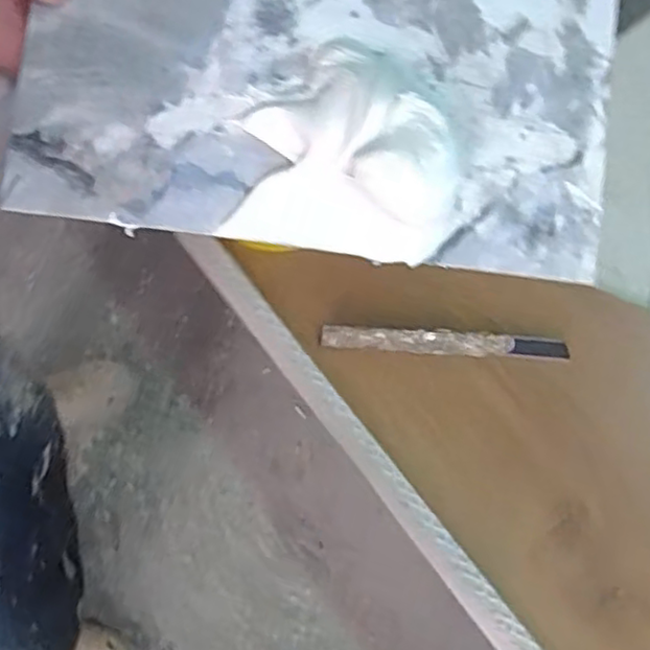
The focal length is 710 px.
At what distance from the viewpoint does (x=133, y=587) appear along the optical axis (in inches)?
51.65

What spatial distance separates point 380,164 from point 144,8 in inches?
5.13

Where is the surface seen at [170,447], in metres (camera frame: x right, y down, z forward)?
(-0.296, 0.227, 1.388)

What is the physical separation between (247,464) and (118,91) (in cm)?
115.0

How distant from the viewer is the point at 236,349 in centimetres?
141.7

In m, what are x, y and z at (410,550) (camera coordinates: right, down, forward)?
(0.147, 0.385, 1.320)

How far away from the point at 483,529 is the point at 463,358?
4.59 inches

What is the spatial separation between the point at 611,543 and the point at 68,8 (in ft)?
1.575

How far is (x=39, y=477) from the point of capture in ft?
2.960

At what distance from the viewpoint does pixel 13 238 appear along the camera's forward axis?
1451 millimetres

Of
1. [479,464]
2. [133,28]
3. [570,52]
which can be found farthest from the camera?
[479,464]

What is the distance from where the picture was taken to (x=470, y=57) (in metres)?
0.327

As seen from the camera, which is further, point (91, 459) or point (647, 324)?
point (91, 459)

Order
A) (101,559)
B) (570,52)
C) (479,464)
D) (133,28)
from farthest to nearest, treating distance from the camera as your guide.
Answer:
(101,559) > (479,464) > (570,52) > (133,28)

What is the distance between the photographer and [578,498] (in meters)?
0.530

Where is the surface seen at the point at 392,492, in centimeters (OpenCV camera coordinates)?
(4.5, 11.0, 50.3)

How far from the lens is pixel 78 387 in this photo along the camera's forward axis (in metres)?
1.335

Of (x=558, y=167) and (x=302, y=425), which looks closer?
(x=558, y=167)

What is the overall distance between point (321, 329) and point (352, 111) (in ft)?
0.823

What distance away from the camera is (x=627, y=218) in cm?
61.7

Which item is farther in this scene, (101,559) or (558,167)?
(101,559)

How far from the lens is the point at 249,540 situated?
1.363 m

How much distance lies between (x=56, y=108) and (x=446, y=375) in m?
0.345
